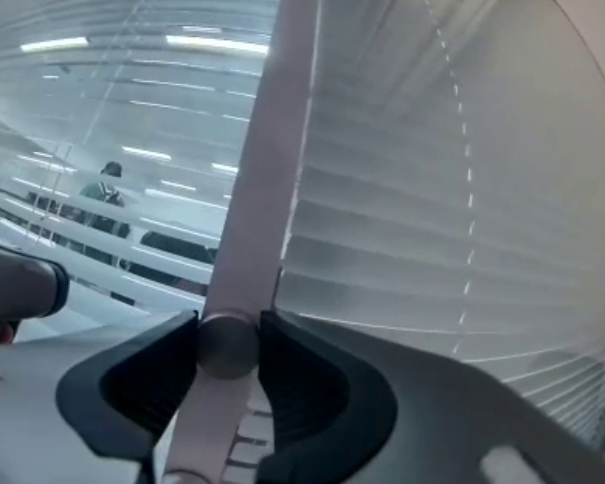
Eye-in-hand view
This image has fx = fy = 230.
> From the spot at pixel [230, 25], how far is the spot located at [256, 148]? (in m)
0.167
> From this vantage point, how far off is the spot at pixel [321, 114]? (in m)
0.158
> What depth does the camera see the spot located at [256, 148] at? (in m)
0.109
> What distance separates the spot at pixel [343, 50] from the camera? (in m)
0.169
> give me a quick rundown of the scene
Two black gripper fingers sit on either side of a round grey knob on a pale pinkish upright bar. Slatted blinds fill much of the view on both sides of the bar. Through the left side you can see a bright room with ceiling lights and a person in the background.
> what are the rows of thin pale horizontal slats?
window blinds
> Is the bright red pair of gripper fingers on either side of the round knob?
The fingers on either side of the round knob are black, not red.
